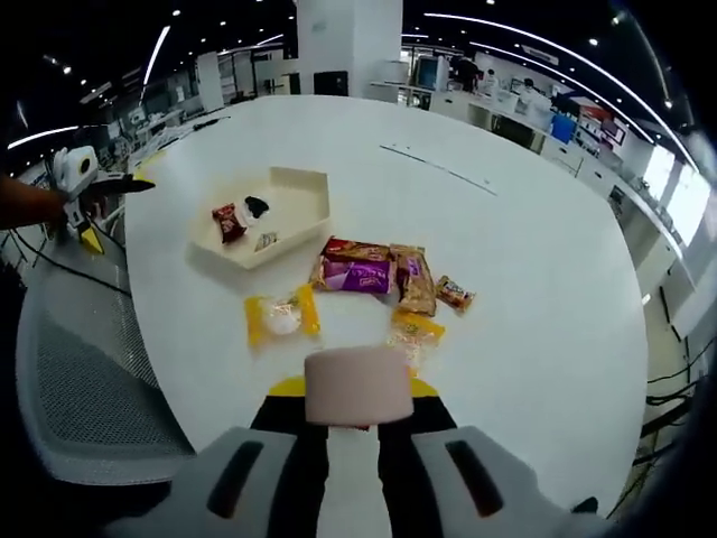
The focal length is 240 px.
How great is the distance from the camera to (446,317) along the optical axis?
0.220 m

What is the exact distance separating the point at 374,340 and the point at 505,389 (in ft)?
0.452

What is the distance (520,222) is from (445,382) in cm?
31.7

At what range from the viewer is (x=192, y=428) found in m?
0.140

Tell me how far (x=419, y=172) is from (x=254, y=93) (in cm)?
701.7

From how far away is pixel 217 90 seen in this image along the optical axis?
158.89 inches

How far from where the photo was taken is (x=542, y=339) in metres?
0.197

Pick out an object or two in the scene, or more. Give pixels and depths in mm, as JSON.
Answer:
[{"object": "loose snack packets", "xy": [370, 275], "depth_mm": 233}, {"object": "cream container", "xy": [286, 213], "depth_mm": 319}, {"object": "white bench", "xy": [538, 224], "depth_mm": 332}]

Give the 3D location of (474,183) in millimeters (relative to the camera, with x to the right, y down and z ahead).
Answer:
(238, -178, 407)

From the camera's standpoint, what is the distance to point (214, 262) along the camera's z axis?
0.870 feet

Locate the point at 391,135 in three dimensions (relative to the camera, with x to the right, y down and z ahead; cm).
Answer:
(10.1, -38.2, 57.6)

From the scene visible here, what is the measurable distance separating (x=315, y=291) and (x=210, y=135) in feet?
3.064

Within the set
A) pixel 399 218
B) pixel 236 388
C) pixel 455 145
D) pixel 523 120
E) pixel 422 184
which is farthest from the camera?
pixel 523 120

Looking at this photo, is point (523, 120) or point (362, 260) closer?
point (362, 260)

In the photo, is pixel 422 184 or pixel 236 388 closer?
pixel 236 388

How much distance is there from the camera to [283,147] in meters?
0.513

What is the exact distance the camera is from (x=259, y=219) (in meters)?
0.312

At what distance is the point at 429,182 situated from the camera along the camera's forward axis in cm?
39.5
